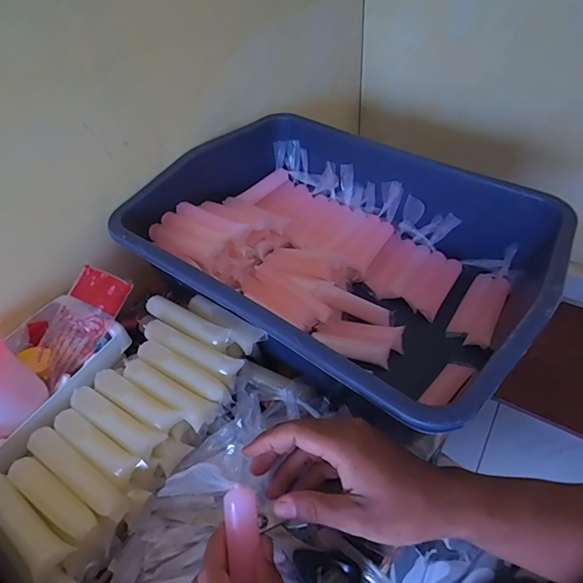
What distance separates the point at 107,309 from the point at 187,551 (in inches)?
10.32

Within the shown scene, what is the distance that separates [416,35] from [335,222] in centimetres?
43.1

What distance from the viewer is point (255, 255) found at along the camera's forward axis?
24.19 inches

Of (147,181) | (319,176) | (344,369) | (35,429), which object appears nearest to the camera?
(344,369)

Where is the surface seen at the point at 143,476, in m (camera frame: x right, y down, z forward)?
(-0.144, 0.179, 0.409)

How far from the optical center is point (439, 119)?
930mm

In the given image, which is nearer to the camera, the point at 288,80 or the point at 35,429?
the point at 35,429

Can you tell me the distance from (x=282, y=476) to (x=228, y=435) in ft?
0.297

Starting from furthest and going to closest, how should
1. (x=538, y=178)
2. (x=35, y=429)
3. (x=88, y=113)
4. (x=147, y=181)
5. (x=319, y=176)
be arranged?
(x=538, y=178), (x=319, y=176), (x=147, y=181), (x=88, y=113), (x=35, y=429)

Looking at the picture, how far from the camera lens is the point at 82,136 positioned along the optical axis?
477 mm

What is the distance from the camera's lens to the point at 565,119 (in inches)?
28.20

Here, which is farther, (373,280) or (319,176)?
(319,176)

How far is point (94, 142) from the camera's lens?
49.0 centimetres

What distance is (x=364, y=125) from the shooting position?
1.130 m

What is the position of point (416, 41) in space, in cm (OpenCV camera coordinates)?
(24.0, -47.8, 79.7)

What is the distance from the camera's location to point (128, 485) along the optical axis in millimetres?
395

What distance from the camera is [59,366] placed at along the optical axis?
1.521ft

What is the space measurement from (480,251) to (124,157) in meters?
0.494

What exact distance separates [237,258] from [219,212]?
0.083 metres

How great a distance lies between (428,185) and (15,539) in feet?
1.941

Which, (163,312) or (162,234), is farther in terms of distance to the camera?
(162,234)

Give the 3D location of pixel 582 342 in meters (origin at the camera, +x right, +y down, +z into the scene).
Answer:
(0.680, 0.119, 0.976)

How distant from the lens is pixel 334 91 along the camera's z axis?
1.013m
